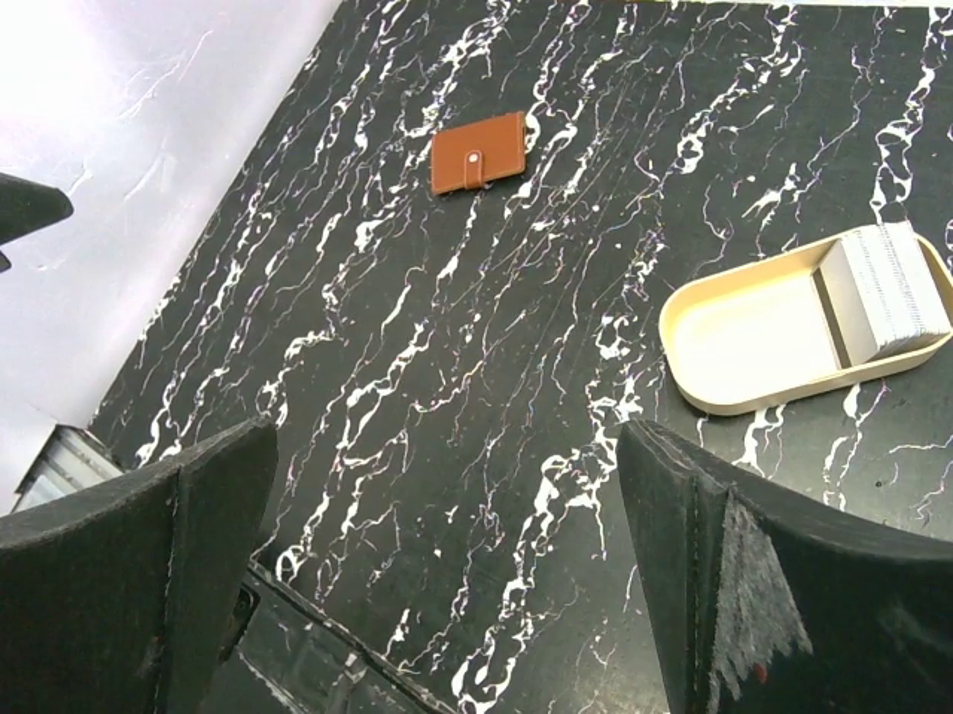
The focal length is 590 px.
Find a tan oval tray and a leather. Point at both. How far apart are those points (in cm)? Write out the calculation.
Tan oval tray: pixel (746, 335), depth ≈ 45.7 cm
Leather: pixel (471, 155), depth ≈ 61.6 cm
Offset in the image plane ≈ 29.3 cm
Depth offset = 61.6 - 45.7 = 15.9 cm
Straight-line distance = √(offset in the image plane² + depth offset²) = √(29.3² + 15.9²) = 33.3 cm
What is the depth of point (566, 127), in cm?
60.4
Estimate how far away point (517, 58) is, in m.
0.663
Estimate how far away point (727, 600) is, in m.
0.088
